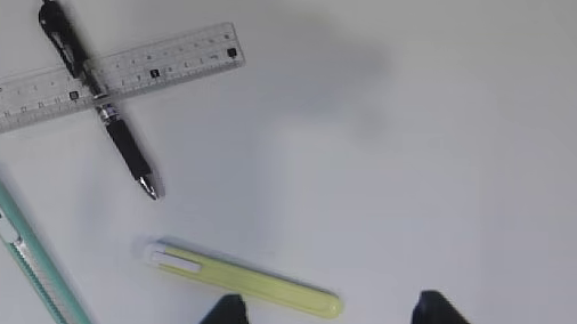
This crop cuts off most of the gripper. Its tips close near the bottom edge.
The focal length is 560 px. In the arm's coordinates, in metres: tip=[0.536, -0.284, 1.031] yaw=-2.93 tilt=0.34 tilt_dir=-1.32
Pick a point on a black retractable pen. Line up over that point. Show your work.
Black retractable pen: pixel (57, 27)
Where the gripper would land: (324, 196)
Error right in the picture ~ -0.164 m
Error up in the picture ~ 0.106 m
Picture right, in the arm's axes = (cos(yaw), sin(yaw)) = (cos(-2.93), sin(-2.93)) = (-0.978, -0.210)
Picture up, in the arm's axes = (-sin(yaw), cos(yaw)) = (0.210, -0.978)
Move = error right * picture right + error up * picture up = -0.164 * (-0.978, -0.210) + 0.106 * (0.210, -0.978) = (0.183, -0.069) m
Target = tip + move = (0.536, -0.284) + (0.183, -0.069) = (0.719, -0.353) m
Distance to move = sqrt(0.183**2 + (-0.069)**2) = 0.196 m
Lined up before moving (within 0.02 m)? 0.196 >= 0.02, so no
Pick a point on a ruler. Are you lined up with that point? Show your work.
Ruler: pixel (16, 102)
Where the gripper would land: (324, 196)
Error right in the picture ~ -0.187 m
Error up in the picture ~ 0.060 m
Picture right, in the arm's axes = (cos(yaw), sin(yaw)) = (cos(-2.93), sin(-2.93)) = (-0.978, -0.210)
Picture up, in the arm's axes = (-sin(yaw), cos(yaw)) = (0.210, -0.978)
Move = error right * picture right + error up * picture up = -0.187 * (-0.978, -0.210) + 0.060 * (0.210, -0.978) = (0.195, -0.019) m
Target = tip + move = (0.536, -0.284) + (0.195, -0.019) = (0.731, -0.303) m
Distance to move = sqrt(0.195**2 + (-0.019)**2) = 0.196 m
Lined up (within 0.02 m)? 0.196 >= 0.02, so no
